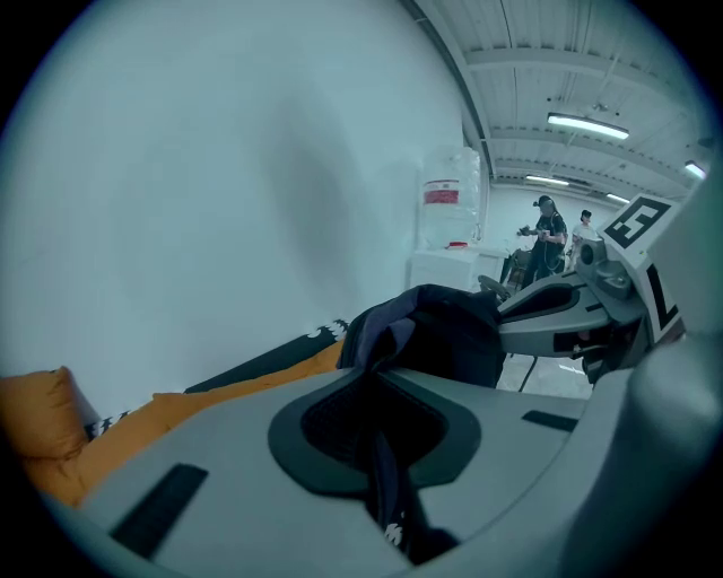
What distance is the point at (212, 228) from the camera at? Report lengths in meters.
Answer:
0.264 meters or so.
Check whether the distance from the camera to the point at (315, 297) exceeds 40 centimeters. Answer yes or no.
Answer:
yes
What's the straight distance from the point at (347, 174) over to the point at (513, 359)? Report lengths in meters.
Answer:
I get 1.756 meters.
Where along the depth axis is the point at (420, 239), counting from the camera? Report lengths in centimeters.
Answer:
I'd estimate 86.6 centimeters.
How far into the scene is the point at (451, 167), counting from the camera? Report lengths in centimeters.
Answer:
The point at (451, 167) sits about 60.1 centimeters away.
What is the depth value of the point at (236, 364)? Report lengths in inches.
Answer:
The camera is 13.6 inches from the point at (236, 364).
